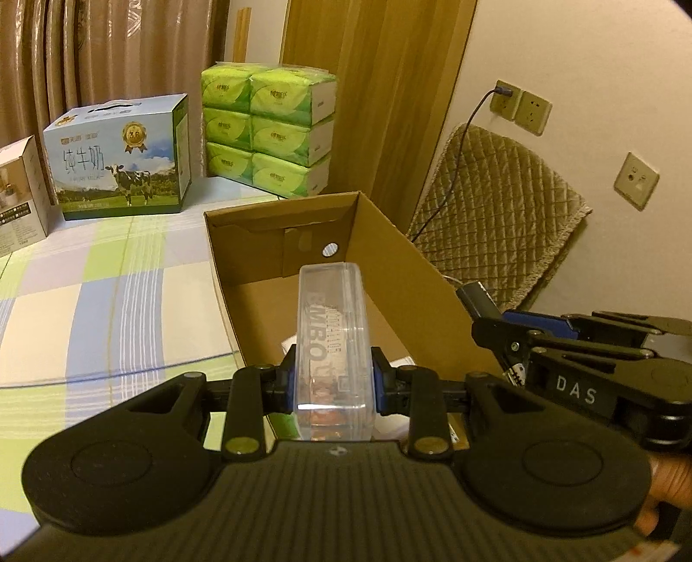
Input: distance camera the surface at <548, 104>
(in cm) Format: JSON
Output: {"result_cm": 54.4}
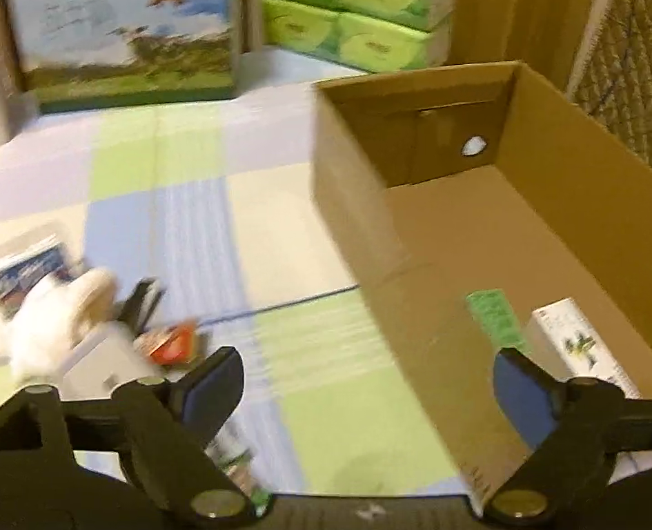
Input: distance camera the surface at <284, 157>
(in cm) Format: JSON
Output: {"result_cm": 54.6}
